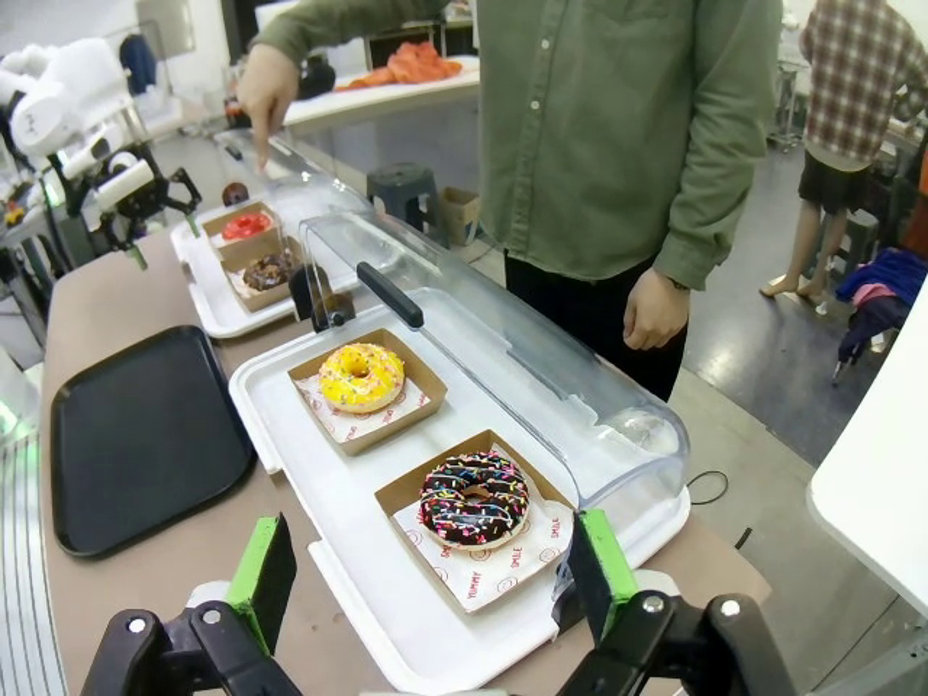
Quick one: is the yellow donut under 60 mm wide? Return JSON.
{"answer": false}
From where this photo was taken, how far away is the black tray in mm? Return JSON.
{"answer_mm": 548}
